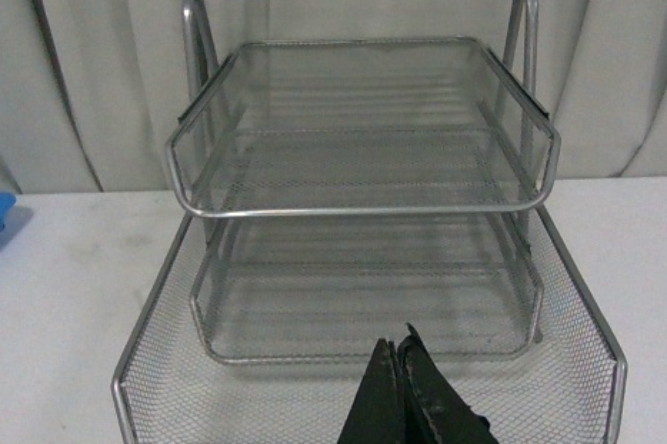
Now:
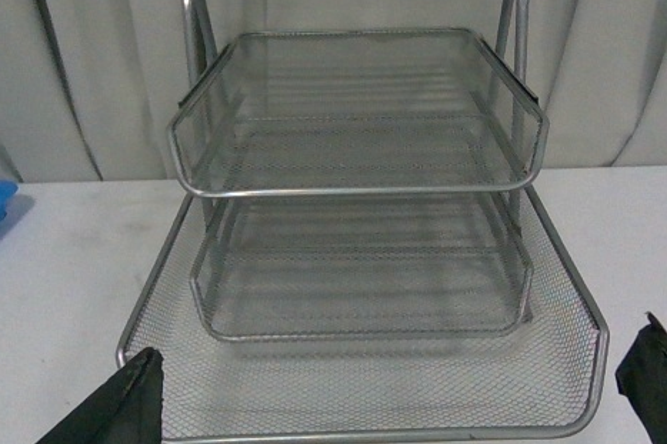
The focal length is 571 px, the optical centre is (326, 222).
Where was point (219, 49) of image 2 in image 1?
[220, 60]
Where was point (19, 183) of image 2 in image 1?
[17, 195]
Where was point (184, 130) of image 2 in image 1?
[184, 146]
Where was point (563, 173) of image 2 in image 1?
[571, 184]
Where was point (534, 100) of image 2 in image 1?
[545, 115]
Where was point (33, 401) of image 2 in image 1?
[28, 425]
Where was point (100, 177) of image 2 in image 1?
[100, 188]
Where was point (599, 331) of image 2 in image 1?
[616, 362]
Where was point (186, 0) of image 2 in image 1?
[186, 11]
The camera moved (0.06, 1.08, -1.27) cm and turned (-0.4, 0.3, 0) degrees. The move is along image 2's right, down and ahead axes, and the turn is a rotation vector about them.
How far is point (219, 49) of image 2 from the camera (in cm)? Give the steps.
Same point in image 1: (220, 60)
Lens distortion: small
Without the rotation = (220, 60) rotated by (0.4, -0.3, 0) degrees = (217, 56)
Disparity in y = 56 - 49 = 7 px, too small to triangulate
Depth by eye ≈ 63.2 cm
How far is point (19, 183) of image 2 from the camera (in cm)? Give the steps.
Same point in image 1: (17, 195)
Lens distortion: small
Without the rotation = (17, 195) rotated by (0.4, -0.3, 0) degrees = (13, 191)
Disparity in y = 191 - 183 = 8 px, too small to triangulate
Depth by eye ≈ 71.7 cm
